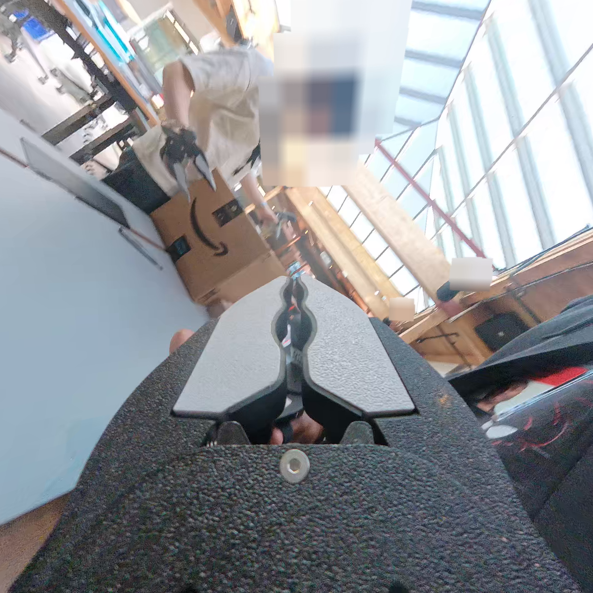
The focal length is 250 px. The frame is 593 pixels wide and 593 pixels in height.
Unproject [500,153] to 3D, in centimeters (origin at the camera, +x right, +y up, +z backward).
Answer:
(347.8, 243.6, -424.2)

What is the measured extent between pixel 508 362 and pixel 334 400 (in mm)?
358

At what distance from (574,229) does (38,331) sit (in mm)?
4851

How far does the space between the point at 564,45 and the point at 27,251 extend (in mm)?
5479

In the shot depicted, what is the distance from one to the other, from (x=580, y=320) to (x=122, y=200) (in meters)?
1.092

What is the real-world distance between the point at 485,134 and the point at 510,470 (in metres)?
6.382

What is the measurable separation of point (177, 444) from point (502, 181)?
19.540 feet

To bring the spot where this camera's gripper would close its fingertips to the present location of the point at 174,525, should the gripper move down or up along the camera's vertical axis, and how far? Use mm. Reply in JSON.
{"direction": "down", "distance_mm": 48}

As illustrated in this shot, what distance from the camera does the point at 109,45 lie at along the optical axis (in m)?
1.581

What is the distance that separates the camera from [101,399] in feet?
1.151

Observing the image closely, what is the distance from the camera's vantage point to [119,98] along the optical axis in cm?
154.7

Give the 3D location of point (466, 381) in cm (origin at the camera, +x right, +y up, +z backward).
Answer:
(22.9, -11.4, -33.4)

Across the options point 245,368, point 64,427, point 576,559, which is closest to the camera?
point 245,368

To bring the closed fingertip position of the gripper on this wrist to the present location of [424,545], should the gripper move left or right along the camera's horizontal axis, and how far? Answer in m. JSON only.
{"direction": "right", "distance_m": 0.021}

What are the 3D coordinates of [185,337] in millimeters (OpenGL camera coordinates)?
(-85, -31, -191)

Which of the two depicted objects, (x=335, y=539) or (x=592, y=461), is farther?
(x=592, y=461)

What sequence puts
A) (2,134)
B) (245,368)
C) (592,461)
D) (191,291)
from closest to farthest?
(245,368) < (592,461) < (2,134) < (191,291)

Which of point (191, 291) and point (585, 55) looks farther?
point (585, 55)

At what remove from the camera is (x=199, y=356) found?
7.9 centimetres

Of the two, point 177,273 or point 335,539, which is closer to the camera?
point 335,539

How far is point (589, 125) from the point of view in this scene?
2.897m

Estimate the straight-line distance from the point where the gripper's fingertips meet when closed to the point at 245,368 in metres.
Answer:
0.077

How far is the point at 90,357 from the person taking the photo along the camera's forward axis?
37.3cm

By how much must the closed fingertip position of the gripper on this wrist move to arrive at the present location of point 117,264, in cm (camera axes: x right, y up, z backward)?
(-41.3, 6.5, -43.2)

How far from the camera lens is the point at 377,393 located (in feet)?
0.222

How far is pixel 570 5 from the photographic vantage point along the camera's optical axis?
9.658 ft

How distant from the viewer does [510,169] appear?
4147mm
